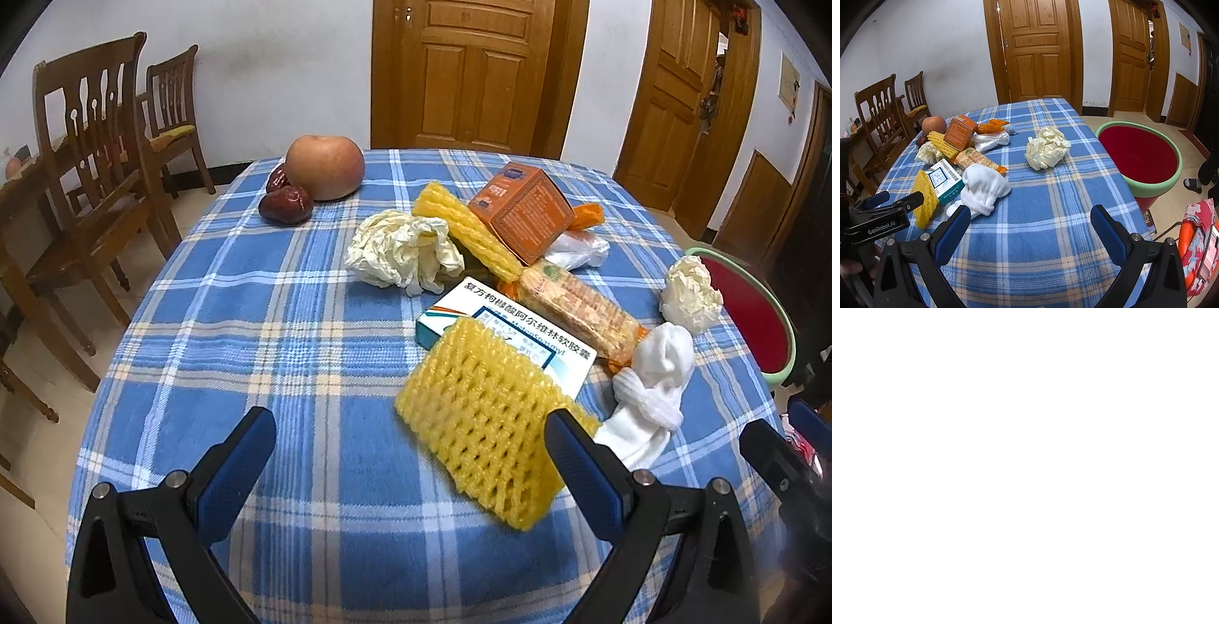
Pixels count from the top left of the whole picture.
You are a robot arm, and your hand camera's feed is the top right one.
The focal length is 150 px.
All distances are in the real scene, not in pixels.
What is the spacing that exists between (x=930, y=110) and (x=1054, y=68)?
5.696ft

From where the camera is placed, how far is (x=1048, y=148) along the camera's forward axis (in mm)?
207

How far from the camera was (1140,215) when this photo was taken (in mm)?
141

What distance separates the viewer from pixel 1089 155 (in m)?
0.23

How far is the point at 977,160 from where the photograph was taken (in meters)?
0.22

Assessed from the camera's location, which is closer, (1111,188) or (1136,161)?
(1111,188)

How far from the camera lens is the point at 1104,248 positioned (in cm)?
12.3

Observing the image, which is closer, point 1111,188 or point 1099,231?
point 1099,231

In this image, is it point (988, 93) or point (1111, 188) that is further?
point (988, 93)

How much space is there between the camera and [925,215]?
5.97 inches

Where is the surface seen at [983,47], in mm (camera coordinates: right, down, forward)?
(-489, -1248, 1122)

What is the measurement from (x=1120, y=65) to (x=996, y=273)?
7.204 feet

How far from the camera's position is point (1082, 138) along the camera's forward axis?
27.3 centimetres

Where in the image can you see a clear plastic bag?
(991, 140)

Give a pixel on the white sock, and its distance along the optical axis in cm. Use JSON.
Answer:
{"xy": [984, 186], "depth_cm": 16.1}

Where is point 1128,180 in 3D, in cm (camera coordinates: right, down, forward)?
(18.1, 2.9, 22.2)

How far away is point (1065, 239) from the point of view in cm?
13.9

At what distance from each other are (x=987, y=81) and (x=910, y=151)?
140.9 centimetres

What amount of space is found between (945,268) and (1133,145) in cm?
53.0
